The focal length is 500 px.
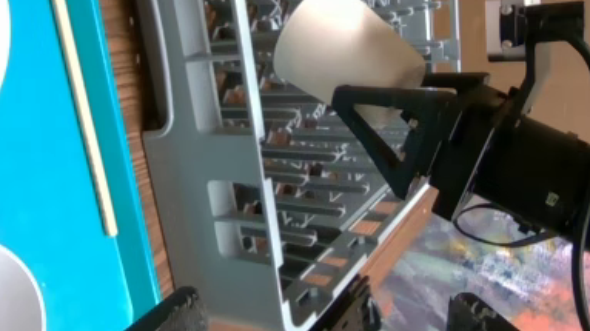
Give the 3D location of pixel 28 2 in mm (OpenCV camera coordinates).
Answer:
(-154, -95, 293)

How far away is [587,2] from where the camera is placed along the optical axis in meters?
0.77

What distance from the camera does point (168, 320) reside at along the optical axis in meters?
0.08

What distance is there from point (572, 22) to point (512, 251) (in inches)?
33.73

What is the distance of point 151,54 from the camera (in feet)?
1.15

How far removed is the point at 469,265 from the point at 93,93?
934mm

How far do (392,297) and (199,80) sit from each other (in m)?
1.00

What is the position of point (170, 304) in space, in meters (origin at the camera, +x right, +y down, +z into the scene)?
(-0.021, 0.023, 0.087)

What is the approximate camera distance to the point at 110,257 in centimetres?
35.8

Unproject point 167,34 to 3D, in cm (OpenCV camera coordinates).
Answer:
(-8.4, -8.7, 33.4)

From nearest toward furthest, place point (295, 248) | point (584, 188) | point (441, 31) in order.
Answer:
point (584, 188), point (295, 248), point (441, 31)

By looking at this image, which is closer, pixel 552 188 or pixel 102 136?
pixel 552 188

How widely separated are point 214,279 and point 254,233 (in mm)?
58

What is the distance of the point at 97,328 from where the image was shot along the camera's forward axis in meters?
0.35

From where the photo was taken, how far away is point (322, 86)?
0.33m

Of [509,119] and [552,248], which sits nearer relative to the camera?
[509,119]

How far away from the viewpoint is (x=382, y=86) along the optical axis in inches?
12.41

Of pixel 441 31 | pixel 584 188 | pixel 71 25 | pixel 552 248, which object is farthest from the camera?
pixel 552 248

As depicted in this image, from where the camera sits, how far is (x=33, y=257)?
0.31m

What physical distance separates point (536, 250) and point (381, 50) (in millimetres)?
818

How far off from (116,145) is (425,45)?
1.689 ft

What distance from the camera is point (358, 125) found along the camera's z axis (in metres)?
0.31

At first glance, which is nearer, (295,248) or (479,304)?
(479,304)
